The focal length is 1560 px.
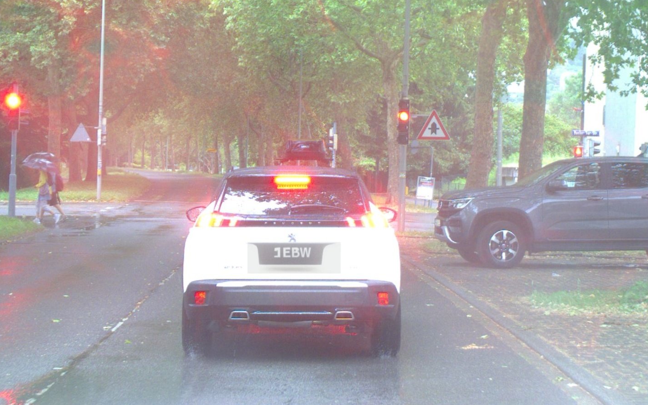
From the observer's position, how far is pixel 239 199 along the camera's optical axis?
12042mm

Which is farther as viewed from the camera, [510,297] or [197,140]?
[510,297]

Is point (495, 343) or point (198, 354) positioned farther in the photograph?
point (495, 343)

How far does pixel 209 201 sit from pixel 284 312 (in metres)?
1.02

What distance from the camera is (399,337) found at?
1211cm

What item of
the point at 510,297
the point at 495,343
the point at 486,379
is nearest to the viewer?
the point at 486,379

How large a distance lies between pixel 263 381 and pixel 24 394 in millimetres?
2062

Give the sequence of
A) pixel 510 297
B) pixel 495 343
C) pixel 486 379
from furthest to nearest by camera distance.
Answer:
1. pixel 510 297
2. pixel 495 343
3. pixel 486 379

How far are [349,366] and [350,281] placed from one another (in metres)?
0.64

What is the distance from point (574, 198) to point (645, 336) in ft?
34.6

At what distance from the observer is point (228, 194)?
12.1 meters

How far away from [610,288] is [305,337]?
31.3ft

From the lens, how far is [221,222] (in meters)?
12.1

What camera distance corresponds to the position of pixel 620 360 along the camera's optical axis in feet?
41.8

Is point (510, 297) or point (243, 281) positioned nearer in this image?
point (243, 281)

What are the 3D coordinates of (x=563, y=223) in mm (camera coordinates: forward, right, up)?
(24883, 3813, -332)

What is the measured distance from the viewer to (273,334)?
1197cm

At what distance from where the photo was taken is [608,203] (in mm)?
24968

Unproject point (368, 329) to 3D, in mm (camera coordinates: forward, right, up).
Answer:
(12079, 347, -977)

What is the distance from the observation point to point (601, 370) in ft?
39.5

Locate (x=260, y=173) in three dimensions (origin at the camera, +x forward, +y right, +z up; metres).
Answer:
(12.38, -0.51, 0.23)

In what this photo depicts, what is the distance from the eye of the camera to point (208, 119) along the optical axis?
12.0m

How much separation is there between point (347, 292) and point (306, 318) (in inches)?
15.5
